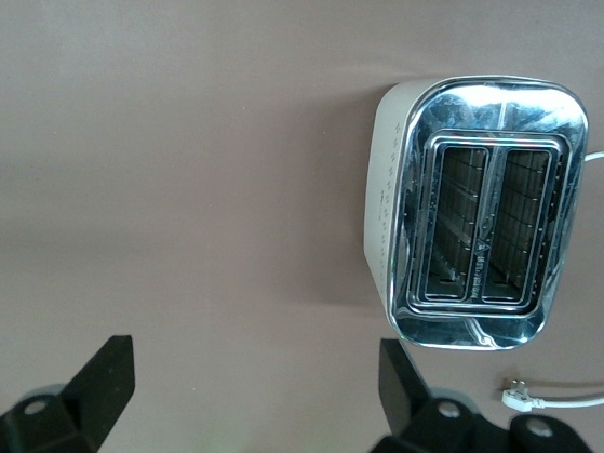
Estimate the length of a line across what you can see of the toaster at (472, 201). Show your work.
True size: about 24.5 cm
Edge pixels: (456, 347), (486, 76)
Size in pixels = sqrt((486 - 456)^2 + (347 - 76)^2) = 273 px
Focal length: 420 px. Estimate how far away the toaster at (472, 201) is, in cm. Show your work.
Depth = focal length * true size / size in pixels = 420 * 24.5 / 273 = 37.7 cm
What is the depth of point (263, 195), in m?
0.54
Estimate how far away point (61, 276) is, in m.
0.58
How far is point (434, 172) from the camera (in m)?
0.35
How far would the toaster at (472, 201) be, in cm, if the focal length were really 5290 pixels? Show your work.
Depth = focal length * true size / size in pixels = 5290 * 24.5 / 273 = 474.7 cm
